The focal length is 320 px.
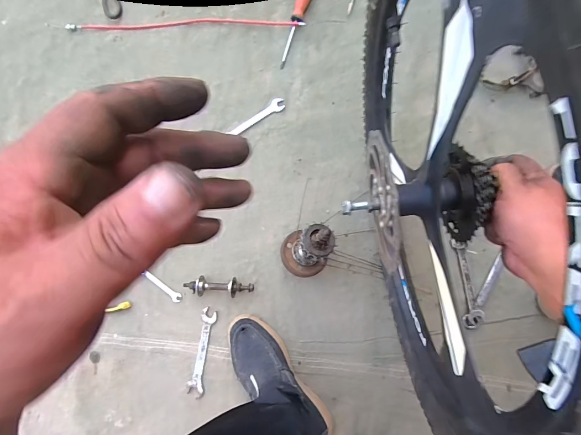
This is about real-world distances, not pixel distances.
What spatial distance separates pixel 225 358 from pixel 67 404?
38.2cm

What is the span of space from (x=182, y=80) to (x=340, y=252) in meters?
0.52

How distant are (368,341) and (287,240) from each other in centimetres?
24.7

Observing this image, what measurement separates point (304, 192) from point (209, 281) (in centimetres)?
26.8

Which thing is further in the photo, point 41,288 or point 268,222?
point 268,222

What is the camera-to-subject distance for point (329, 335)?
2.058 ft

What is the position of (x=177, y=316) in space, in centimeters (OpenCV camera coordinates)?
(-23.5, 20.7, 67.4)

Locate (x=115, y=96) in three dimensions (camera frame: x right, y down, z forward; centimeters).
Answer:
(-6.6, -4.6, 12.2)

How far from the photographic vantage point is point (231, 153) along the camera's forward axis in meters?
0.17

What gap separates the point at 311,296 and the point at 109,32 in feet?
2.37

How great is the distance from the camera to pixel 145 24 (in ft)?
2.31

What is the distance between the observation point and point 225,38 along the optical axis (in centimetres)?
67.3

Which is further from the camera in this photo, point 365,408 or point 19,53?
point 19,53

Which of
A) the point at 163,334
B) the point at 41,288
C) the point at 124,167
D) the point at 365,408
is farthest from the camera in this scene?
the point at 163,334

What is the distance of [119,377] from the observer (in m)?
0.69

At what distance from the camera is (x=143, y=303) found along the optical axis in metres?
0.69

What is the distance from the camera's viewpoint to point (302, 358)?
63.5cm

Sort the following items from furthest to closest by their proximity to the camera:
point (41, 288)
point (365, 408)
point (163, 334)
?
point (163, 334) > point (365, 408) > point (41, 288)

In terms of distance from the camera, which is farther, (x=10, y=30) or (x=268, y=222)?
(x=10, y=30)

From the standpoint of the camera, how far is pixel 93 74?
0.72 metres

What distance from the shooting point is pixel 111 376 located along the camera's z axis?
0.69 m

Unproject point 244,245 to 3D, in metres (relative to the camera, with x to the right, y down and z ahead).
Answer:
(-0.095, 0.058, 0.659)

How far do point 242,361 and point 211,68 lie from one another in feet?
1.94
